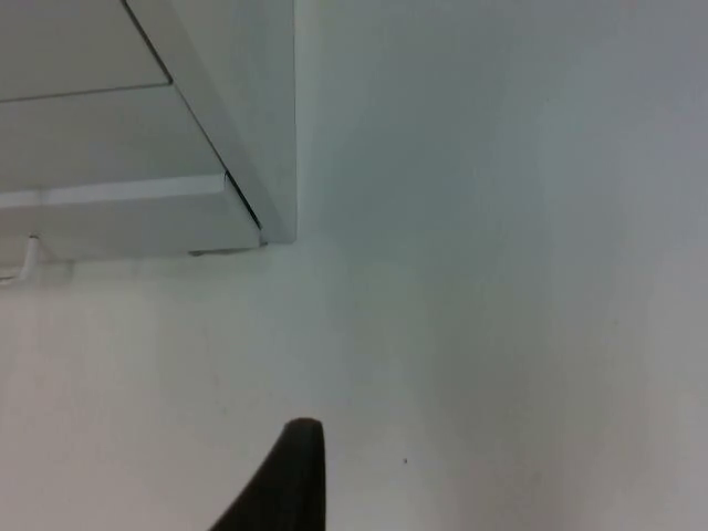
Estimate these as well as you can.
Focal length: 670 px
Seen from the camera, pixel (122,228) lies at a depth of forty centimetres.
Of the bottom drawer at pixel (134,221) and pixel (141,258), the shallower in depth is the bottom drawer at pixel (134,221).
The distance from pixel (122,228) to pixel (141,258) is five centimetres.
Measured in 3D, the distance from pixel (374,147) to the bottom drawer at pixel (134,221) is seventeen centimetres.
Pixel (530,293) lies at a distance from pixel (608,118) of about fourteen centimetres.
The distance separating pixel (238,417) and pixel (418,180) is roughly nineteen centimetres.
